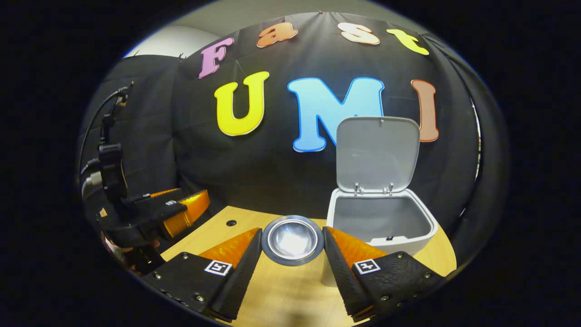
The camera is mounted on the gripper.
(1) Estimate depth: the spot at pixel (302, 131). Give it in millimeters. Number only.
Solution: 483
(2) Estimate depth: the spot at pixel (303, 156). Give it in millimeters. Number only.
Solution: 516
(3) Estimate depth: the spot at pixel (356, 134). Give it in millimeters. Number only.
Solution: 260
